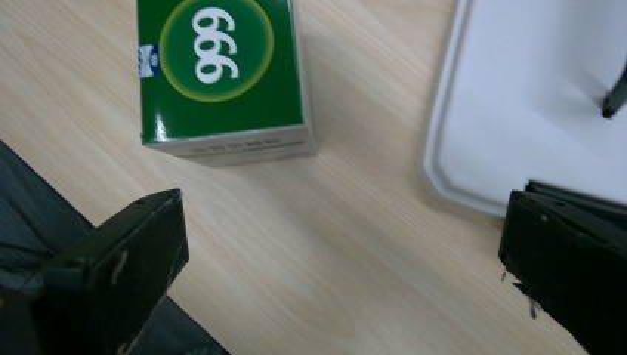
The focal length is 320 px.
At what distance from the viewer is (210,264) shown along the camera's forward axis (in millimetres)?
212

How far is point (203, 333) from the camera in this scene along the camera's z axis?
211 millimetres

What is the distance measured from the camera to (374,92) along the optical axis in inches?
8.46

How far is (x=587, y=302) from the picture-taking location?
6.5cm

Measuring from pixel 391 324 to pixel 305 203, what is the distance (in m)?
0.093

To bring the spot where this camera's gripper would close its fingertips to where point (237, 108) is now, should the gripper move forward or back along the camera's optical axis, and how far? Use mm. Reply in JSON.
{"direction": "forward", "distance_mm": 22}

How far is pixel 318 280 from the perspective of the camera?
0.205 m

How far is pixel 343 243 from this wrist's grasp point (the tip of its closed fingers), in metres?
0.101

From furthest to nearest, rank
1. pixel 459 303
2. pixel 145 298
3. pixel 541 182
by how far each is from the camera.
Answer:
1. pixel 459 303
2. pixel 541 182
3. pixel 145 298

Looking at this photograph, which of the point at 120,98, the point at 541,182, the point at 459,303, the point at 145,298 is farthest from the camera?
the point at 120,98

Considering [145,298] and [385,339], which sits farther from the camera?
[385,339]

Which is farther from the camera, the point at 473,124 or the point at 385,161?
the point at 385,161

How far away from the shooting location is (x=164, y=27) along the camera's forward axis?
14.1 centimetres

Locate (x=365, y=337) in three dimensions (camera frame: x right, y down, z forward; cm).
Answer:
(3.3, 10.0, 19.9)

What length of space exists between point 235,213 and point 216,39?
113mm

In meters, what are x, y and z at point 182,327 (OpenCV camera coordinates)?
(-0.087, 0.100, 0.212)

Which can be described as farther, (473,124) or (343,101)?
(343,101)

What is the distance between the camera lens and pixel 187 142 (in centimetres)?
13.8

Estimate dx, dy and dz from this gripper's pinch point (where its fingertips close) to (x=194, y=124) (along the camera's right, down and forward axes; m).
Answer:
(-0.059, -0.029, 0.023)

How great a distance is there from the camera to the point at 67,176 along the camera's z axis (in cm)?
22.7

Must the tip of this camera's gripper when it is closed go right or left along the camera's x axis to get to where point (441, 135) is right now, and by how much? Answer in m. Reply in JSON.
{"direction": "right", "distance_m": 0.064}

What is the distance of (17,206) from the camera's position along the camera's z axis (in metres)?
0.279

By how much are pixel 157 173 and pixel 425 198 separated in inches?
7.09

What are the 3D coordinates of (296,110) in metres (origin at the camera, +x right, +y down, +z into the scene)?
(-0.007, -0.028, 0.133)

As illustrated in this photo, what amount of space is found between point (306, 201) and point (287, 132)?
0.261 feet

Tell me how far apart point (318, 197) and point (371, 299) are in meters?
0.072

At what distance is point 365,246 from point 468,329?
0.259ft
